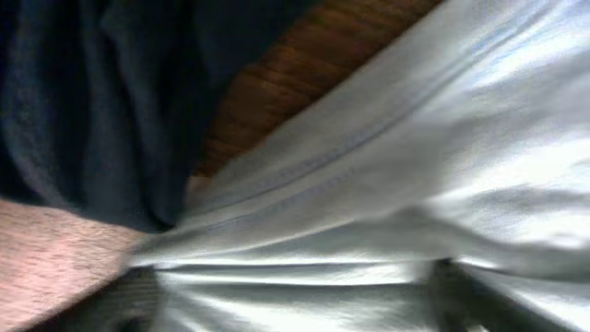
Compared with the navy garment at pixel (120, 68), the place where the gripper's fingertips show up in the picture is lower.
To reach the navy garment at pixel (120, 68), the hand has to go left.
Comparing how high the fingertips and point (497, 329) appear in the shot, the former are higher.
